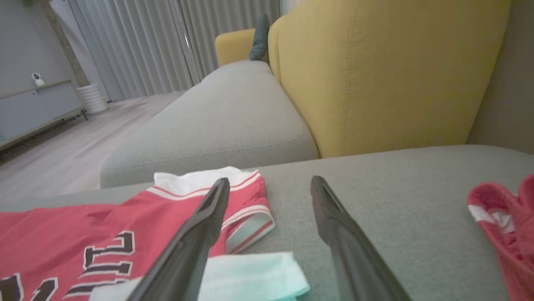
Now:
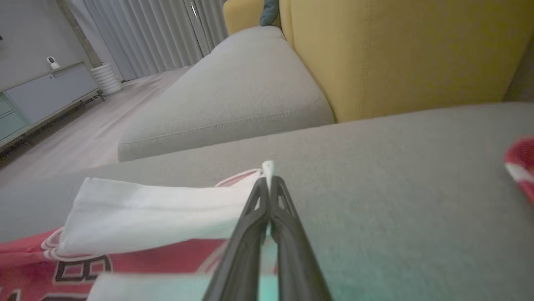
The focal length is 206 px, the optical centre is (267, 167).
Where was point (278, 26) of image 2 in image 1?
[267, 61]
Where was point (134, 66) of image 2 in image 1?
[123, 88]
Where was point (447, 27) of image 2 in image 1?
[415, 79]
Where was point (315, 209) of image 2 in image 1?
[301, 246]
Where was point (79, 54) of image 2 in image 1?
[66, 73]
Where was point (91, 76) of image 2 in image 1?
[76, 95]
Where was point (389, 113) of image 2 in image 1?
[367, 150]
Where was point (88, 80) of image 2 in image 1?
[73, 99]
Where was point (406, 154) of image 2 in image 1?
[383, 193]
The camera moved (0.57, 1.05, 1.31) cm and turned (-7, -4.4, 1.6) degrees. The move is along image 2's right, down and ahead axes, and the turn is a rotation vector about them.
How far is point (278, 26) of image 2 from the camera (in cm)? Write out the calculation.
Match in image 1: (267, 61)
Lens distortion: small
Corrected for the turn = (267, 61) rotated by (7, 4.4, -1.6) degrees = (280, 26)
Shift in x = 280 - 278 = 2 px, too small to triangulate
Depth ~ 194.5 cm
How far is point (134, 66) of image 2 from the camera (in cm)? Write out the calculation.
Match in image 1: (123, 88)
Lens distortion: small
Corrected for the turn = (123, 88) rotated by (7, 4.4, -1.6) degrees = (136, 66)
Shift in x = 136 - 134 = 2 px, too small to triangulate
Depth ~ 331.7 cm
